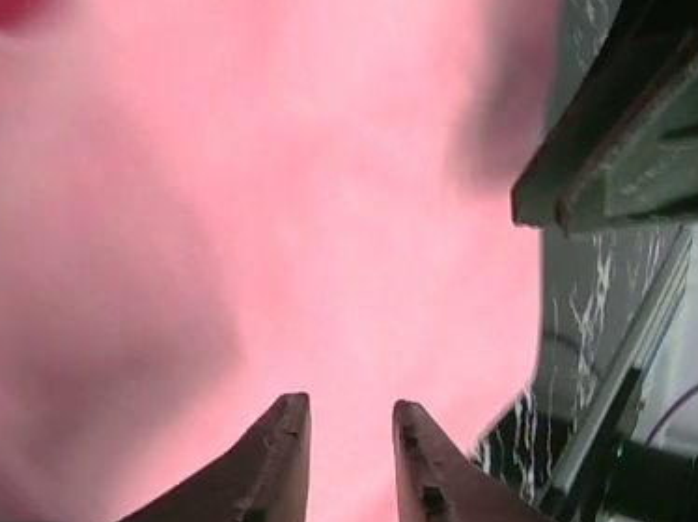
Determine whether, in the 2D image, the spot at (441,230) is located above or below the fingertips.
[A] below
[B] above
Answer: [B]
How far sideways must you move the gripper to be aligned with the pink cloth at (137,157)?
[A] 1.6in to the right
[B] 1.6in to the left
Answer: [B]
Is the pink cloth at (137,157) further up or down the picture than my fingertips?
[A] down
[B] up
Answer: [B]
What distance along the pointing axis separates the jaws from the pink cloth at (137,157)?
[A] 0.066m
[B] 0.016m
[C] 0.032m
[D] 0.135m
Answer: [C]
